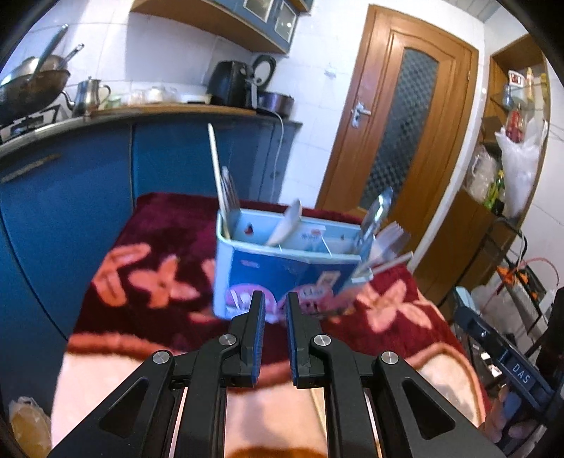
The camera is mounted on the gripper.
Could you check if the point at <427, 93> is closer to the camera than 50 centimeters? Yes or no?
No
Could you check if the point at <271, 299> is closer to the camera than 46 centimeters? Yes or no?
Yes
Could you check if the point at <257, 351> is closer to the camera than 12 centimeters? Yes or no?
Yes
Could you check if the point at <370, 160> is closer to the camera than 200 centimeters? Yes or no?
Yes
